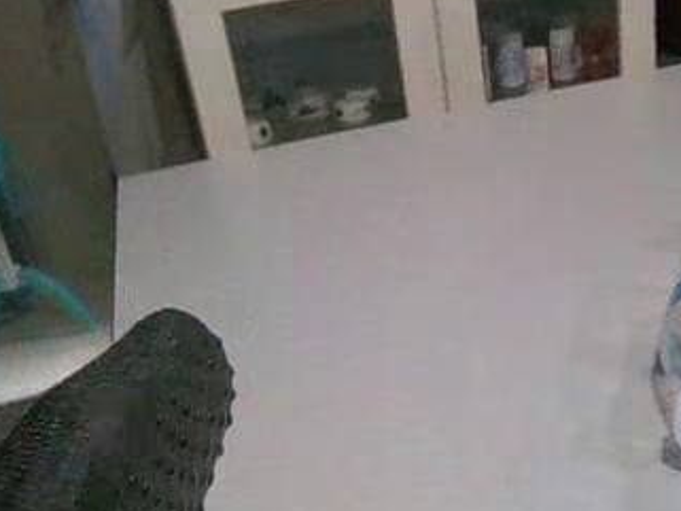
By my estimate, point (196, 476) is 93 millimetres from the camera.
By my estimate, point (177, 492) is 87 millimetres from the camera.
By my estimate, point (605, 5) is 1270 millimetres from the camera.
By my estimate, point (518, 355) is 408 millimetres from the camera.
By my estimate, point (399, 463) is 347 millimetres from the camera.
